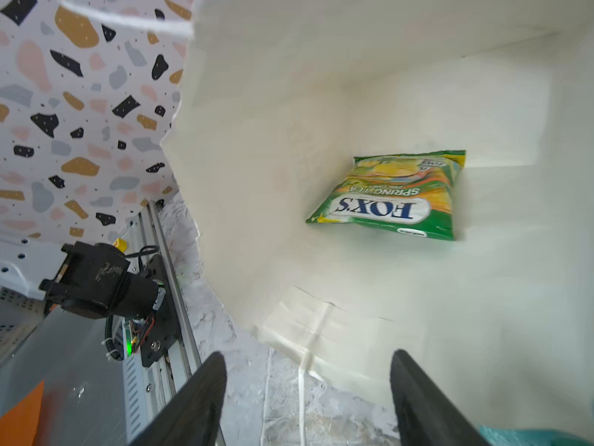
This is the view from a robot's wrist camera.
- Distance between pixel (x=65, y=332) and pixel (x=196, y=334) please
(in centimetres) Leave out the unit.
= 41.0
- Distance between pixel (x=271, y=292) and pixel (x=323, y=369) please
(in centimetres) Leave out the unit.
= 6.6
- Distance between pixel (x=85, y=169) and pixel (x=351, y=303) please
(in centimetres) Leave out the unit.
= 66.7
